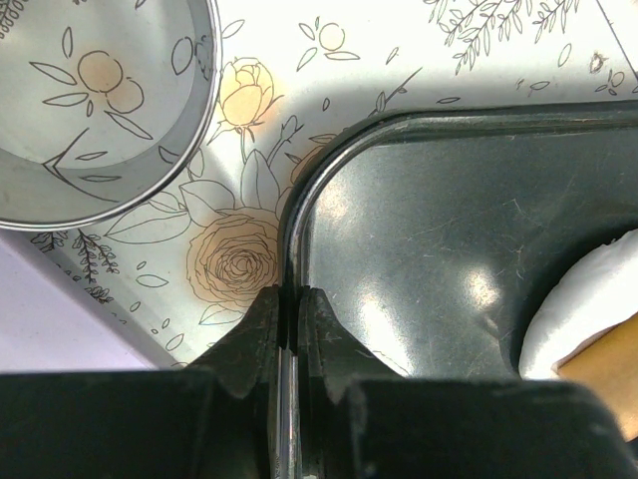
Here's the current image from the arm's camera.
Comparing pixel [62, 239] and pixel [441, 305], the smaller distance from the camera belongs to pixel [62, 239].
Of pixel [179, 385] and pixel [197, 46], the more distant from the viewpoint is pixel [197, 46].
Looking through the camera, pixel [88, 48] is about 10.5 centimeters away.
